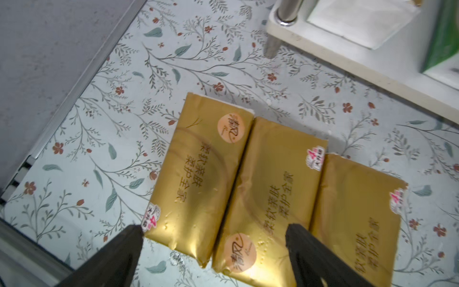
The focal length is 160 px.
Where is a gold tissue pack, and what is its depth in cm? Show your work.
Pixel: (185, 208)
Opposite edges: (161, 168), (230, 190)
Span in the image = √((230 - 161)² + (190 - 168)²) = 72 px
True span ≈ 7.4 cm
Depth = focal length × true span / span in the image = 160 × 7.4 / 72 = 16.4 cm
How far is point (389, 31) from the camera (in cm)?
17.7
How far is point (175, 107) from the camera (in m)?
0.257
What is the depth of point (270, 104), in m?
0.257
